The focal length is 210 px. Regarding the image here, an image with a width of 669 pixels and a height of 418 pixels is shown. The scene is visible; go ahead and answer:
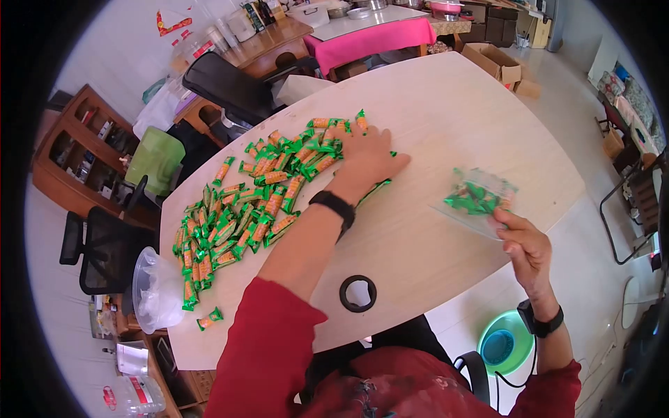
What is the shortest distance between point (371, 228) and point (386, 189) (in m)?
0.075

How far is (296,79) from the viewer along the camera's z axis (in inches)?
30.73

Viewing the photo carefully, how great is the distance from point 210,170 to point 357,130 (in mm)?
467

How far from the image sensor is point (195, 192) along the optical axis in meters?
0.528

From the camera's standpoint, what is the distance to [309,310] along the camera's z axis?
0.731 feet

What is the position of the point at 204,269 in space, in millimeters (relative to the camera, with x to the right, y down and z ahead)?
(-330, 109, 393)

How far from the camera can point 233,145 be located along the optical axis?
21.15 inches

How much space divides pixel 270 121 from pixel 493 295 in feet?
3.445

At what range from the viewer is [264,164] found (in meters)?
0.429

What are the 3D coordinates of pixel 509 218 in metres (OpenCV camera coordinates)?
(0.206, -0.003, 0.221)

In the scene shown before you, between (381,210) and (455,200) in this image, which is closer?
(455,200)

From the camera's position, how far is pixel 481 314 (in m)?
0.774

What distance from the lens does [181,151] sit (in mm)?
1152

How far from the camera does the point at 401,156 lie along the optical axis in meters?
0.373

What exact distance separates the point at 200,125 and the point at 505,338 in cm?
196.0

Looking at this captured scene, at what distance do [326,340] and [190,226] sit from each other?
16.89 inches

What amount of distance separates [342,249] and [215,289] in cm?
31.6

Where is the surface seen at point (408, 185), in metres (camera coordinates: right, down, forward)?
(0.102, -0.064, 0.364)

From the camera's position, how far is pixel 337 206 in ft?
0.912
